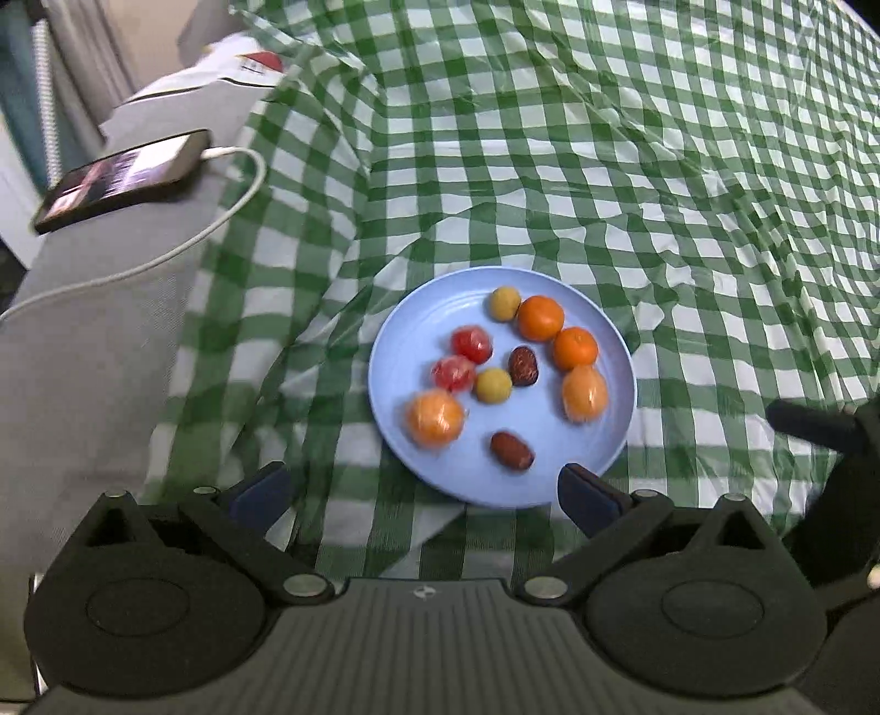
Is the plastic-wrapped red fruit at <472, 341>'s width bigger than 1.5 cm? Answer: yes
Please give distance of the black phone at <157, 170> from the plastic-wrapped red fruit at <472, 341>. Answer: In the real scene, the black phone at <157, 170> and the plastic-wrapped red fruit at <472, 341> are separated by 26.4 cm, point to point.
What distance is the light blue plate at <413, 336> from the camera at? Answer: The light blue plate at <413, 336> sits 32.0 cm from the camera.
